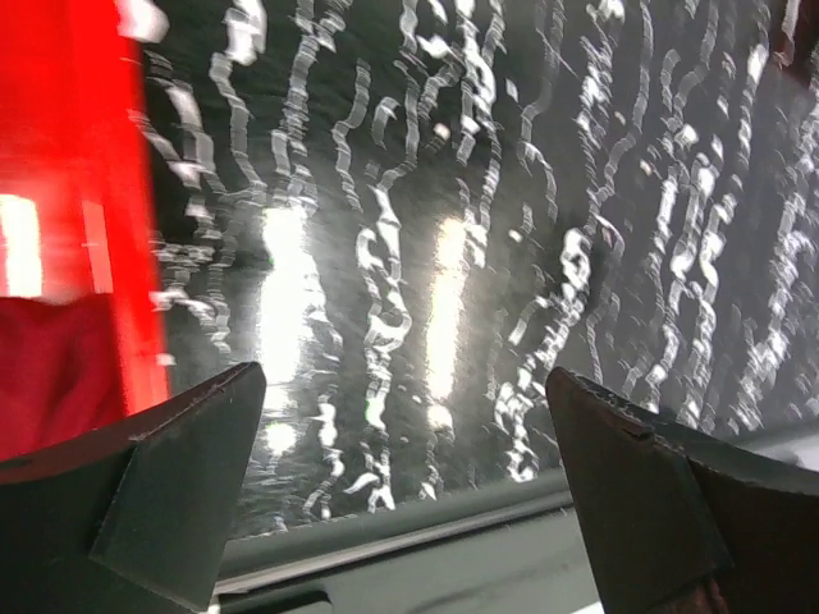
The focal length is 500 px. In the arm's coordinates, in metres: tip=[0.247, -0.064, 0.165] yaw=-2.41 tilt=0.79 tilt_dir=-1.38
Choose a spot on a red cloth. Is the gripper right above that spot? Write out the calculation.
Red cloth: at (60, 390)
Spot straight below the gripper: (281, 292)
Offset right in the picture ≈ -0.110 m
Offset up in the picture ≈ -0.040 m
Picture right, in the arm's axes = (cos(yaw), sin(yaw)) = (cos(-2.41), sin(-2.41)) = (-0.744, -0.668)
Picture up, in the arm's axes = (-sin(yaw), cos(yaw)) = (0.668, -0.744)
Move = offset right × picture right + offset up × picture up = -0.110 × (-0.744, -0.668) + (-0.040) × (0.668, -0.744) = (0.055, 0.103) m
Target = tip + move = (0.247, -0.064) + (0.055, 0.103) = (0.302, 0.039) m
Distance to move = √(0.055² + 0.103²) = 0.117 m
Lined up (within 0.02 m)? 0.117 ≥ 0.02, so no
